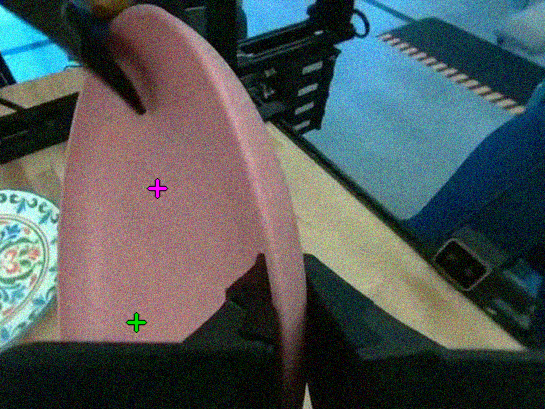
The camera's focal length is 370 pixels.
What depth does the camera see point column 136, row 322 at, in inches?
6.9
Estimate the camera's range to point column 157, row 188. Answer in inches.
6.5
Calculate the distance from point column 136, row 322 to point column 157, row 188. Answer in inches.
2.7
